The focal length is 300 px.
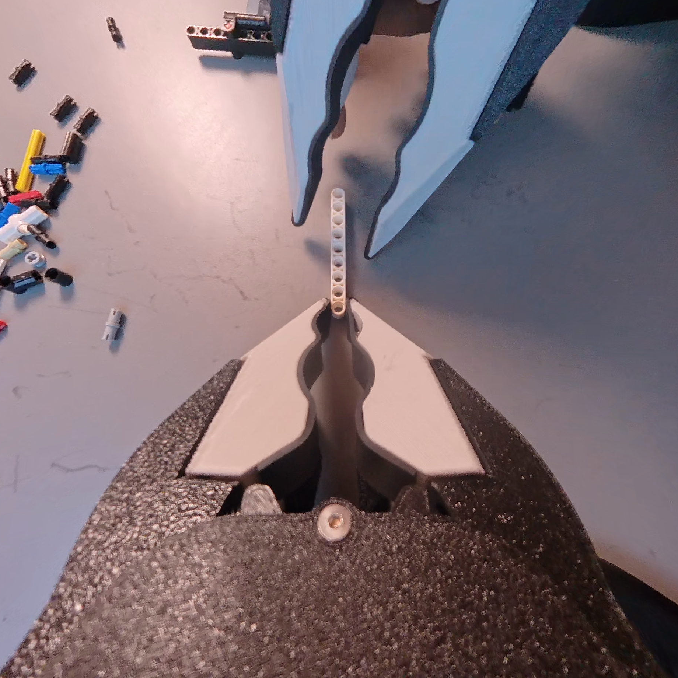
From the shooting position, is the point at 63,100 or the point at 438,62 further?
the point at 63,100

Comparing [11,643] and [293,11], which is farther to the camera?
[11,643]

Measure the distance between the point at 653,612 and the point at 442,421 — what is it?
0.430ft

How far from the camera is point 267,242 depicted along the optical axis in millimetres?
163

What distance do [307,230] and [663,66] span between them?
9.82 inches

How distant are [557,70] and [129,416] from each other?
31.8cm

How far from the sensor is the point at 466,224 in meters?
0.163

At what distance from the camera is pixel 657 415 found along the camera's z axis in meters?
0.141

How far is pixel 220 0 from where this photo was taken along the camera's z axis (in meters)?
0.197

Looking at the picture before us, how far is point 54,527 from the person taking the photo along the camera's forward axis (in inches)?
5.32

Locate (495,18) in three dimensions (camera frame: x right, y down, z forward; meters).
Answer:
(0.048, -0.097, 0.087)

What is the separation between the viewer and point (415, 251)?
0.160 metres

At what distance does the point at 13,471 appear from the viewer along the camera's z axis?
0.140 m

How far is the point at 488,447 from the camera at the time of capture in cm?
7.0

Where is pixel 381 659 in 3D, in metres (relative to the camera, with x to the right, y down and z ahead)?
(0.006, 0.041, 0.039)

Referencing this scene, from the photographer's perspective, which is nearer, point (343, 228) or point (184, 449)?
point (184, 449)

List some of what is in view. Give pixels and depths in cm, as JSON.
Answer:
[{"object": "grey pin", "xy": [114, 324], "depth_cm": 14.9}, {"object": "dark partly built assembly", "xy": [234, 31], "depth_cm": 17.5}]

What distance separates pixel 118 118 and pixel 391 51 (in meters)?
0.175
